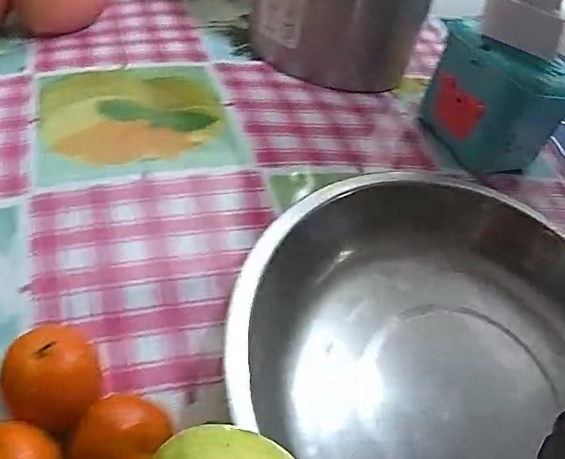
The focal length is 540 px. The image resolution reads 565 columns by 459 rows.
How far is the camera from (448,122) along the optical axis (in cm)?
35.8

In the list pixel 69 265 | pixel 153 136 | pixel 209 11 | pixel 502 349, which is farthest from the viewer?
pixel 209 11

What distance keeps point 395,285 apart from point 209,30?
0.270 meters

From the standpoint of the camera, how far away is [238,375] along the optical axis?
7.17 inches

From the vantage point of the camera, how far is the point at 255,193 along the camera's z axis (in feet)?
0.961

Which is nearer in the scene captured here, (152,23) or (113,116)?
(113,116)

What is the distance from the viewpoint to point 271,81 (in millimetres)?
378

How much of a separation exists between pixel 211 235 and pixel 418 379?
0.120 meters

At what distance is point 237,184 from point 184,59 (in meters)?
0.141

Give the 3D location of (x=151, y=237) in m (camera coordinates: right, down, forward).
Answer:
(-0.063, 0.002, 0.259)

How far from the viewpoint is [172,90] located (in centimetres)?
34.6

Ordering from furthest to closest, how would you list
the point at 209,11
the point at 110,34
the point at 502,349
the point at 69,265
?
the point at 209,11, the point at 110,34, the point at 502,349, the point at 69,265

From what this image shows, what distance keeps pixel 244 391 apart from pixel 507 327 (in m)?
0.161

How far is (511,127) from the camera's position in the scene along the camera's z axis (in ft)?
1.061

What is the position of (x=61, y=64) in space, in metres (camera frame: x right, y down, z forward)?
(-0.149, -0.125, 0.353)

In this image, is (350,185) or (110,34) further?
(110,34)

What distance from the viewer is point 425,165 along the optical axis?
34.9 cm

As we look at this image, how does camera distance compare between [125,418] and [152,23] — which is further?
[152,23]

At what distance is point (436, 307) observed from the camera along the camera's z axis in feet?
0.877

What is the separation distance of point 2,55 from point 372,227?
299mm

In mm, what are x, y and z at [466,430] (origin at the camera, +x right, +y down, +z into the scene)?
(85, 85, 223)

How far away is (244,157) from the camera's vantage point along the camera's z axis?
311 mm

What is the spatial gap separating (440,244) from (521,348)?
6.9 centimetres
